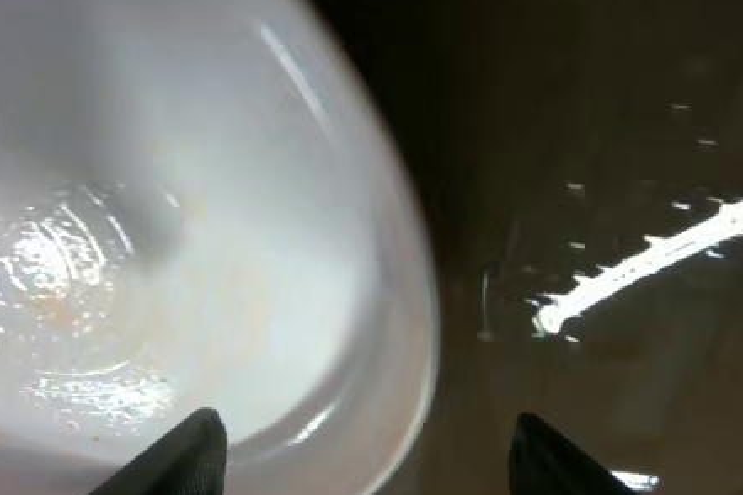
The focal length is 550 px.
Query: Say whether the arm needs to shift left or right to align with the plate near <83, 241>.
Result: Left.
Query: How far should the end effector advance along its axis to be level with the plate near <83, 241>?
Result: About 3.2 cm.
